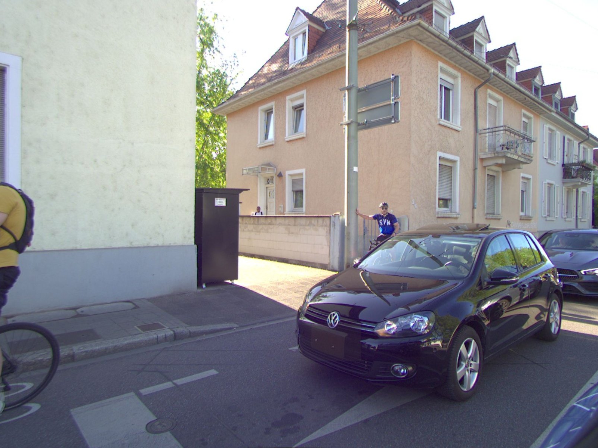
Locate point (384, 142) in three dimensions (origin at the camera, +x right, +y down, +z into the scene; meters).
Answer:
(2.96, -2.74, 12.96)

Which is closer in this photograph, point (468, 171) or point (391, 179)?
point (391, 179)

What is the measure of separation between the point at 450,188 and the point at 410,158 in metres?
3.02

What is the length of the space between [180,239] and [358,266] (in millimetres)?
3788

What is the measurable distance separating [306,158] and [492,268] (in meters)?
12.1

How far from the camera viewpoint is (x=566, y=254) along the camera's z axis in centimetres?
784

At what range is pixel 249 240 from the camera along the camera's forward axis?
13.2m

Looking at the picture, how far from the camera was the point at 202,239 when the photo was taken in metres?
7.34

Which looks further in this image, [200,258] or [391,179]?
[391,179]

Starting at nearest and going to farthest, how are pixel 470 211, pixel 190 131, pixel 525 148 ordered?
1. pixel 190 131
2. pixel 470 211
3. pixel 525 148

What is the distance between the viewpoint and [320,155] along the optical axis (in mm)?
15243

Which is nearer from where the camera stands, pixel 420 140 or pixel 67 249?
pixel 67 249

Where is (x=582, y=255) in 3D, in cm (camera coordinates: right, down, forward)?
(581, 62, 782)

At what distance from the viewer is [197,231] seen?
7491 mm

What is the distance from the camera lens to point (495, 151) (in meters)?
15.3

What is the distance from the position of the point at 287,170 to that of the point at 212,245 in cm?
985

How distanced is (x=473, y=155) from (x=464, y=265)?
11.9 metres

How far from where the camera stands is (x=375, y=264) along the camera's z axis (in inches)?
185

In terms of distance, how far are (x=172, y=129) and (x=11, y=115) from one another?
243 centimetres

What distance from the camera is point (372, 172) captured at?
13.4m

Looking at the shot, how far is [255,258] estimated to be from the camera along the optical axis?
1217cm

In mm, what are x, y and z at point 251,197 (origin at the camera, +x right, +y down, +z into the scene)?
(-2474, -1323, 19044)

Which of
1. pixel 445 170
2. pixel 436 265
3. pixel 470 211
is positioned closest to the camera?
pixel 436 265
